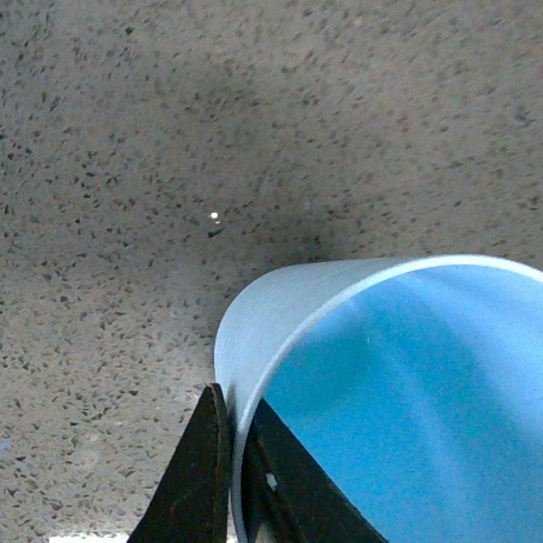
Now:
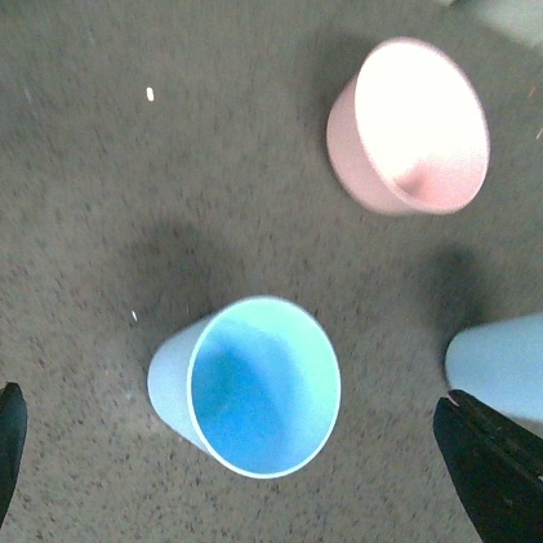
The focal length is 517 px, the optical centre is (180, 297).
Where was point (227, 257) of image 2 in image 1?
[370, 108]
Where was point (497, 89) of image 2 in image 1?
out of view
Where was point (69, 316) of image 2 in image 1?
[102, 224]
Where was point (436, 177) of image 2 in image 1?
out of view
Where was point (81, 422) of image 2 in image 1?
[130, 391]
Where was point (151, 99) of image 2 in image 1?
out of view
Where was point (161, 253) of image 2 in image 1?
[255, 108]
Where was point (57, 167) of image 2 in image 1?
out of view
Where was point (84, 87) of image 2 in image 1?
out of view
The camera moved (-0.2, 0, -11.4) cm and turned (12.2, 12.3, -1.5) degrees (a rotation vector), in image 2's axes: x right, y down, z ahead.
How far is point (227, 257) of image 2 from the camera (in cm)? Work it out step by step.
In image 1: (370, 108)
Lens distortion: small
Corrected for the turn = (370, 108) rotated by (-12.2, -12.3, 1.5) degrees = (248, 235)
Disparity in y = 235 - 257 = -22 px
Pixels from centre = 235 - 297 = -62 px
Depth = (focal length * move down - pixels from centre * move ahead) / disparity = (517 * 0 - (-62) * (-11.4)) / (-22) = (0 - 706.8) / (-22) = -706.8 / (-22) = 32.1 cm
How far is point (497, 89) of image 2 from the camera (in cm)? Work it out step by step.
In image 1: out of view, so can't triangulate
Depth: about 44.9 cm
